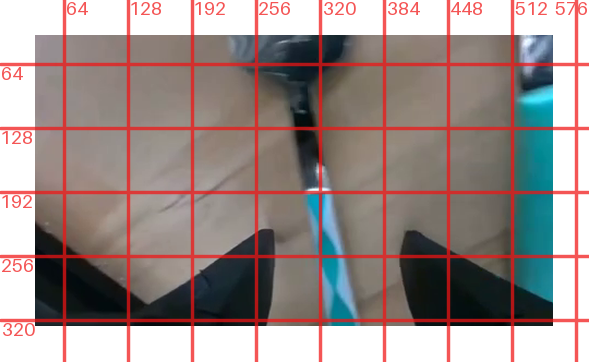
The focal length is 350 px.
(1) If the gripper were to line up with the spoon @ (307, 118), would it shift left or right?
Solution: Left
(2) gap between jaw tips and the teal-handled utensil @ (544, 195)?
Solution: 0.056 meters
